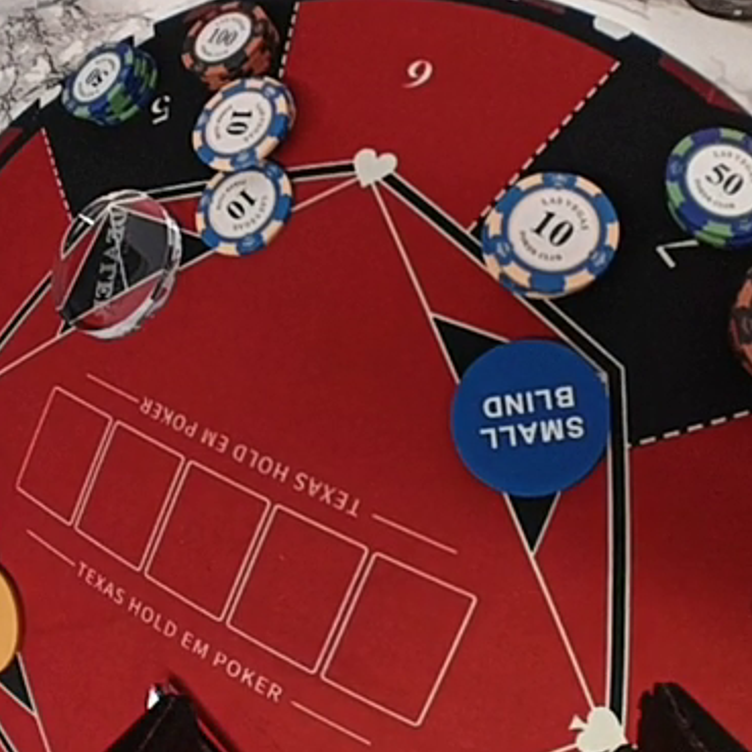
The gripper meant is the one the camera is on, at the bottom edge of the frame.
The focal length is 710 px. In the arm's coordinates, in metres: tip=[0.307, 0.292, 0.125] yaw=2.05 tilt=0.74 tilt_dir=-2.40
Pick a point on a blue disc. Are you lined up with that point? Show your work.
Blue disc: at (532, 402)
Spot straight below the gripper: (503, 641)
Gap right in the image: about 0.011 m
Gap up in the image: about 0.072 m
Image right, in the arm's axes = (cos(yaw), sin(yaw)) = (cos(2.05), sin(2.05)) = (-0.461, 0.887)
Image up, in the arm's axes = (-sin(yaw), cos(yaw)) = (-0.887, -0.461)
Move = gap right * image right + gap up * image up = 0.011 * (-0.461, 0.887) + 0.072 * (-0.887, -0.461) = (-0.069, -0.023) m
Target = tip + move = (0.307, 0.292) + (-0.069, -0.023) = (0.238, 0.269) m
Distance to move = sqrt((-0.069)^2 + (-0.023)^2) = 0.073 m
Lined up (within 0.02 m)? 0.073 >= 0.02, so no
